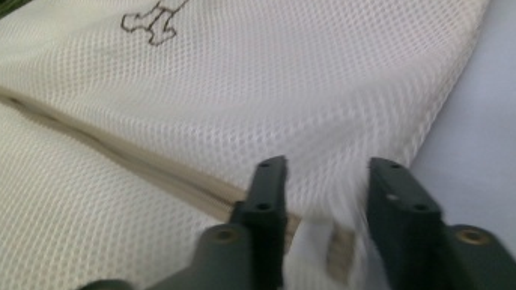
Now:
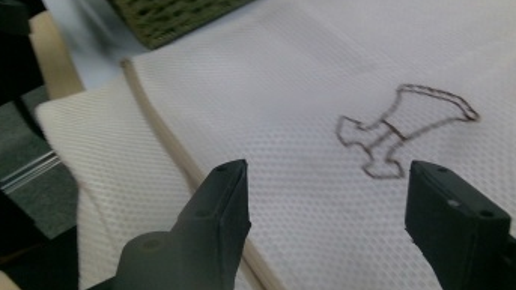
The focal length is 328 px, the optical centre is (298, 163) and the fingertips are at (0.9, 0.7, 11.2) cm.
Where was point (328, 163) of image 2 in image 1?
[120, 47]
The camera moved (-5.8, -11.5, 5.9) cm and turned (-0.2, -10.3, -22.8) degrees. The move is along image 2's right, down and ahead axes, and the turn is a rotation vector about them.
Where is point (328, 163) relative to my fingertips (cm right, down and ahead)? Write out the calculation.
Same point in image 1: (120, 47)
Lens distortion: small
Corrected for the turn = (120, 47) rotated by (0.2, 10.3, 22.8) degrees = (242, 8)
Shift in y = 8 - 163 = -155 px
Pixels from centre = 8 - 163 = -155 px
Depth = (focal length * move down - pixels from centre * move ahead) / shift = (328 * (-11.5) - (-155) * 5.9) / (-155) = (-3772 - (-914.5)) / (-155) = -2857.5 / (-155) = 18.4 cm
Right of the camera = (x - centre x) * depth / focal length = (328 - 298) * 18.4 / 328 = 1.7 cm
Down from the camera = (y - centre y) * depth / focal length = (163 - 163) * 18.4 / 328 = 0.0 cm
From the fingertips = (right, down, depth) - fingertips = (1.7, 0.0, 18.4) - (0.9, 0.7, 11.2) = (0.8, -0.7, 7.2) cm
Between the fingers? no
